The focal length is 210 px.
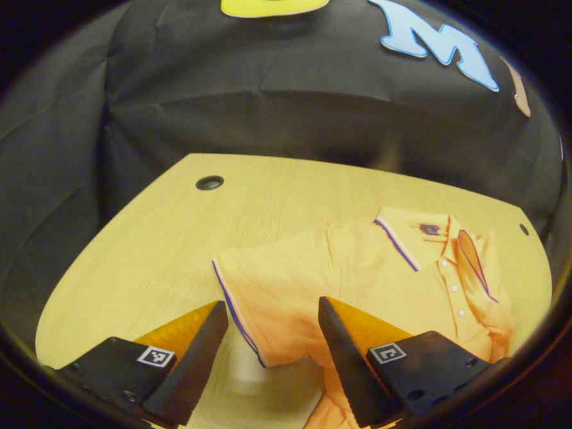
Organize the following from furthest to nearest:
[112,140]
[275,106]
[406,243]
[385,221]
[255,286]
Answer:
[112,140], [275,106], [385,221], [406,243], [255,286]

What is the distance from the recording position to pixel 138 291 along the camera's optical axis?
0.559ft

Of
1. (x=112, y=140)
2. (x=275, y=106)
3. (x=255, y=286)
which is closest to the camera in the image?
(x=255, y=286)

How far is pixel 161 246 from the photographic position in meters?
0.235

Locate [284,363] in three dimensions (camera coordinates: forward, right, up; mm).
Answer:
(131, 2, -145)

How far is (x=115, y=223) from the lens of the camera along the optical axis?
0.869 ft

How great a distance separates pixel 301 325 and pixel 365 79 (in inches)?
20.36

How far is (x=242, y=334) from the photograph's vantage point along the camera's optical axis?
0.504 ft

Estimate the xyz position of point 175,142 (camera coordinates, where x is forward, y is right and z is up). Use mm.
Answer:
(498, -316, 239)

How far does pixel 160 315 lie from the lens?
0.151 meters

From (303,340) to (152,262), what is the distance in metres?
0.204

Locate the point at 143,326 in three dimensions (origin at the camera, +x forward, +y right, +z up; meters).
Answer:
(0.135, -0.138, -0.127)

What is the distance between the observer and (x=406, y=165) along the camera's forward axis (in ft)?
1.461

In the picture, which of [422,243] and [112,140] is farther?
[112,140]

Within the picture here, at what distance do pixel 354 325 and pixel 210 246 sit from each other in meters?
0.204

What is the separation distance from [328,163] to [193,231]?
361mm

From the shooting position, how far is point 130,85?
1.238 ft

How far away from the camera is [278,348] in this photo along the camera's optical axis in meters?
0.143

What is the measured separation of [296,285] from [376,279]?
0.306 feet

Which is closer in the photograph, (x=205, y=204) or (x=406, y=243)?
(x=406, y=243)

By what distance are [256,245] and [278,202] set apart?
0.111 m

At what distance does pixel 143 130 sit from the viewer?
47.9cm

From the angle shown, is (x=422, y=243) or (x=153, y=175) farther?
(x=153, y=175)
